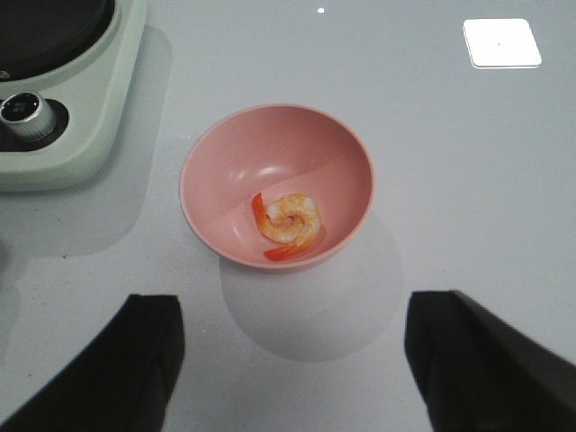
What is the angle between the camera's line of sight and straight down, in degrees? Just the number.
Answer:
29
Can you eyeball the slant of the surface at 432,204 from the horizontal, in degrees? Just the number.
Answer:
0
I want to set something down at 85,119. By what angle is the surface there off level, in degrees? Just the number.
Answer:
1
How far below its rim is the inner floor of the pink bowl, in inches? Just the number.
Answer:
1.9
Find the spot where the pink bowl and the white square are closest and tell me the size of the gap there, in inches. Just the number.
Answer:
7.4
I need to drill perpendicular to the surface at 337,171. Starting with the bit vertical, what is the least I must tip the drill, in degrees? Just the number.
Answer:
56
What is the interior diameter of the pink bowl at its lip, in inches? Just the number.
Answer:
5.0
